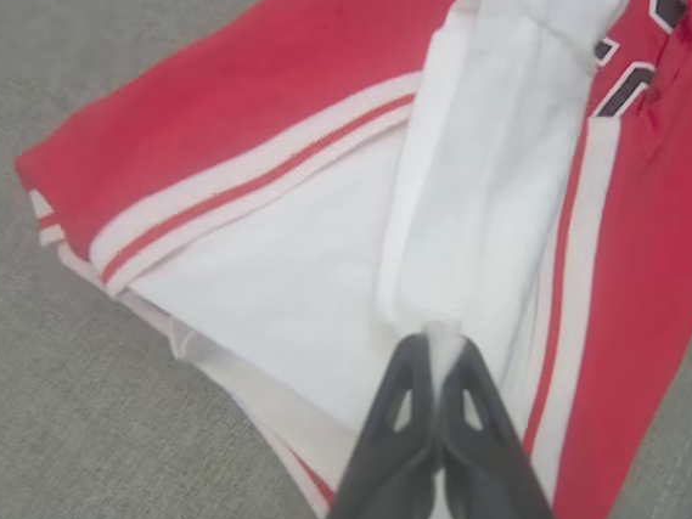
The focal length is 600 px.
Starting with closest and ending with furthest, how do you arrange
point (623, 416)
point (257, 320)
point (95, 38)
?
point (257, 320)
point (623, 416)
point (95, 38)

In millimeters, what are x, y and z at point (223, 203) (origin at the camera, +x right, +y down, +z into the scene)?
(-30, -14, 157)

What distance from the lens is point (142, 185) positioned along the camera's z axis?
0.16 metres

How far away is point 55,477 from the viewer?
0.620 feet

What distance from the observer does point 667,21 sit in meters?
0.21

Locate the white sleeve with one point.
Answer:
(499, 135)

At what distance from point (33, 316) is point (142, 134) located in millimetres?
80

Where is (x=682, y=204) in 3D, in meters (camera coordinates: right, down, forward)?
(0.115, -0.019, 0.190)

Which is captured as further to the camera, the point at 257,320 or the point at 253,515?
the point at 253,515

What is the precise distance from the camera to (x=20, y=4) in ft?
0.83

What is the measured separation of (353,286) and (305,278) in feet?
0.04

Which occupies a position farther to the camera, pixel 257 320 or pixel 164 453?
pixel 164 453

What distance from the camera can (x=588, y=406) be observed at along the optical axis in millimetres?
175

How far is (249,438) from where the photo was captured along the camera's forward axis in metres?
0.18

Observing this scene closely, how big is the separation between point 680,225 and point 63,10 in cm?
24.2

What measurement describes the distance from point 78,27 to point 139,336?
0.12 metres

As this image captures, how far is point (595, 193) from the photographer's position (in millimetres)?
186

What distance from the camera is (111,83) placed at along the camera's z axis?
0.23 metres
